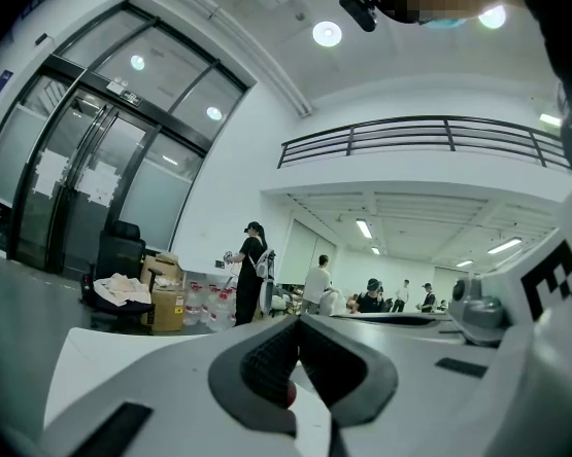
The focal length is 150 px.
Report the depth value at point (204, 214).
(a) 13 ft
(b) 23 ft
(c) 8 ft

c

depth from camera for point (305, 173)
(a) 8 ft
(b) 5 ft
(c) 4 ft
(d) 12 ft

a

Check which of point (182, 327) and point (197, 189) is farther from the camera.
(a) point (182, 327)
(b) point (197, 189)

b

Guess how far point (239, 181) is from the lens.
(a) 9 ft
(b) 2 ft
(c) 5 ft

a

